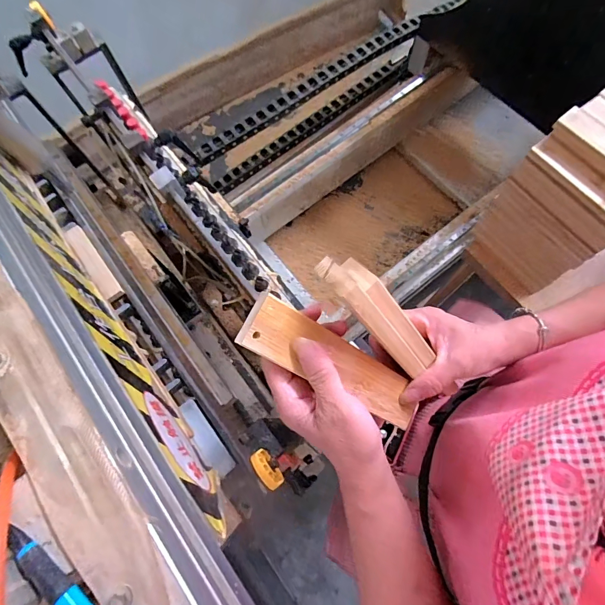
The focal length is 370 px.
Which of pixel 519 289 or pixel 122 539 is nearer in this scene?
pixel 122 539

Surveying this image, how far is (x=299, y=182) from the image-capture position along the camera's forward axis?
1.33 m

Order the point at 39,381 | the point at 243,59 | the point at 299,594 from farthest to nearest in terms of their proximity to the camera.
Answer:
the point at 243,59 > the point at 299,594 > the point at 39,381

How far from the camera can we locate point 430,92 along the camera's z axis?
4.863 ft

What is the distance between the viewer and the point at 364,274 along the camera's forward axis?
272mm

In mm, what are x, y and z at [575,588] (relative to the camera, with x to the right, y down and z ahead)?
(110, 116, 150)

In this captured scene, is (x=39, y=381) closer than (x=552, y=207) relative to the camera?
Yes

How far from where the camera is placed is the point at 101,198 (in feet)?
3.49

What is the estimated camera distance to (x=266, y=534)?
1.23m

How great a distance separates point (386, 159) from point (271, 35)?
2.298 ft

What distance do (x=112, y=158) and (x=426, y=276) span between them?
3.426 ft

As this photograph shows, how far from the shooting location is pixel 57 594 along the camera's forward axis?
7.44 inches

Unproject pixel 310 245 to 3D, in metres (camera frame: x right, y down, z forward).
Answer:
(0.032, -0.240, 1.560)

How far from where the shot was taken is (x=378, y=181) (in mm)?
1592

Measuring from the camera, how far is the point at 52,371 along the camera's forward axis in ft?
0.77

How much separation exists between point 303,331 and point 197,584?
168 mm

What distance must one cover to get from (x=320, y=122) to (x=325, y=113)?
0.145ft

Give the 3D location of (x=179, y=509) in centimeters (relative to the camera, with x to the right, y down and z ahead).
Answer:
(-8.6, 14.6, 26.1)

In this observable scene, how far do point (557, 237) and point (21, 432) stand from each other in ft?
2.46

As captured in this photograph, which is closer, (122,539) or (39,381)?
(122,539)

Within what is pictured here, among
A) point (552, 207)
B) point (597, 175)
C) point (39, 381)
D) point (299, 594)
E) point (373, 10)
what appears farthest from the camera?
point (373, 10)

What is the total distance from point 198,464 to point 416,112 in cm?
152.5

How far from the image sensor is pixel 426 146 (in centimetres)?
153.0
